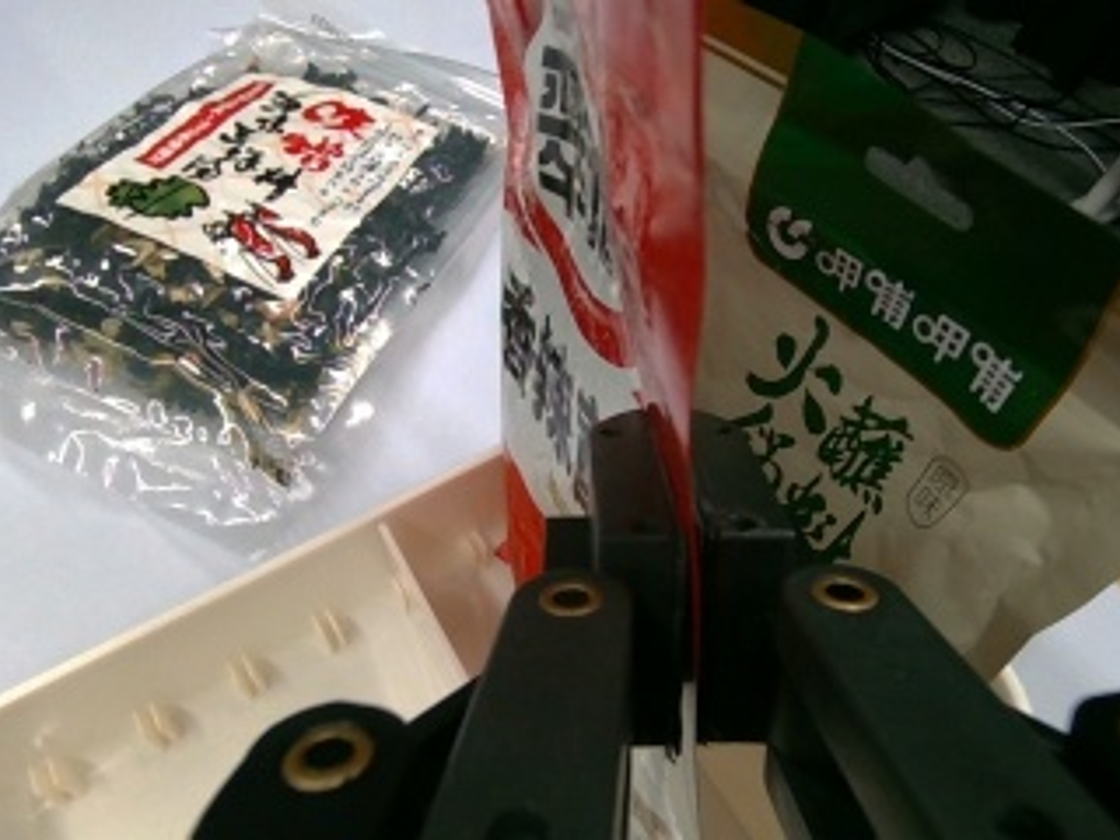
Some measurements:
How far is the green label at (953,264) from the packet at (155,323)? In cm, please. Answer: Best guess: 25.5 cm.
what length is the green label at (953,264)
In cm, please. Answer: 7.2 cm end to end.
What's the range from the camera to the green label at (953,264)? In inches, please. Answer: Depth: 5.2 in.
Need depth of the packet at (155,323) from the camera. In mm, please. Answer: Approximately 267 mm.
